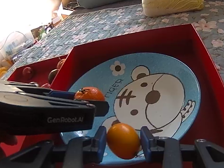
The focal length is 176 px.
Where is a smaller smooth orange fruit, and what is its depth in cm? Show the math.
Location: (123, 140)
Opposite edges: (113, 153), (133, 127)
Apparent size = √((133 - 113)² + (153 - 127)²) = 33 px
Physical size ≈ 2.7 cm
Distance from the camera = focal length × physical size / apparent size = 176 × 2.7 / 33 = 14.4 cm
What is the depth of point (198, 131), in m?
0.20
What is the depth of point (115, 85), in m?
0.31
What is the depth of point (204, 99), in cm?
22.6
